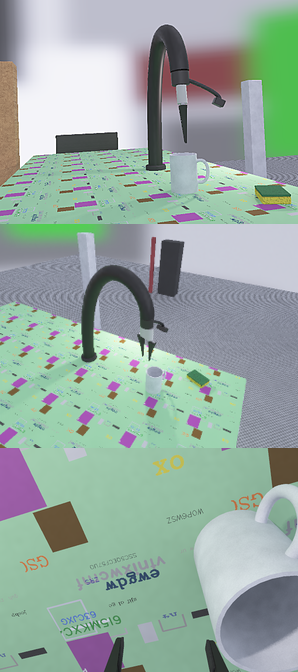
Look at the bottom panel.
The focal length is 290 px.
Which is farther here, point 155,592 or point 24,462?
point 155,592

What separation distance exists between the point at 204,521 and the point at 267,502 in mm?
60

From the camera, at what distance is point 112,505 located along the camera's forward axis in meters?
0.265

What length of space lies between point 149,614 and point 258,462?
0.604 feet

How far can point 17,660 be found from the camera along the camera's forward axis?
0.356 meters

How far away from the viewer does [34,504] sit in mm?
265

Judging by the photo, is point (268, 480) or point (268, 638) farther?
point (268, 480)

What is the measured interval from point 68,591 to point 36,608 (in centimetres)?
4.4

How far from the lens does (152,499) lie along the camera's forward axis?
0.262 m

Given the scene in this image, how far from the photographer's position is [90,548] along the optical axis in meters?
0.285

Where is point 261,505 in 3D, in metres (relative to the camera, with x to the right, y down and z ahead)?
(0.090, -0.043, 0.235)

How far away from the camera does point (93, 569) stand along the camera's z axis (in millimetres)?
296

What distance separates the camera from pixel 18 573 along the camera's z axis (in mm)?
299

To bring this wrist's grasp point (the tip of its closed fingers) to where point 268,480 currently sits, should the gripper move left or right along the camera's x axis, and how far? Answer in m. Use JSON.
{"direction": "right", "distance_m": 0.095}

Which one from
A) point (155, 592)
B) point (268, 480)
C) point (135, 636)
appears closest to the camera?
point (268, 480)

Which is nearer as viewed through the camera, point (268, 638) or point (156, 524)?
point (268, 638)

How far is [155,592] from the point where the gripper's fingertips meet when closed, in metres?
0.155

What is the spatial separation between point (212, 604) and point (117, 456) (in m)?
0.143

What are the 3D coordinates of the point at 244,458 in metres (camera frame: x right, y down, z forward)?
(0.080, -0.085, 0.245)

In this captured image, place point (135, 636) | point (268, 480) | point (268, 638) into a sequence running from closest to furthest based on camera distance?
point (268, 638) < point (268, 480) < point (135, 636)

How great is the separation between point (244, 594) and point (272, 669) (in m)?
0.092

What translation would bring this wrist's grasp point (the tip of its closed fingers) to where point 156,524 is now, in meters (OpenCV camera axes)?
(-0.002, -0.076, 0.120)

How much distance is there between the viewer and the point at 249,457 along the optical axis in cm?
24.5

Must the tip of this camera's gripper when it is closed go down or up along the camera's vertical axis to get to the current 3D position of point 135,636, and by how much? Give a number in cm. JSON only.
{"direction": "down", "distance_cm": 4.5}

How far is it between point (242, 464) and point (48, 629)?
0.867 feet

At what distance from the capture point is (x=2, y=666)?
0.361 meters

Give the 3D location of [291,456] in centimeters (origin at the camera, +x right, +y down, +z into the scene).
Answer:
(11.9, -8.6, 24.4)
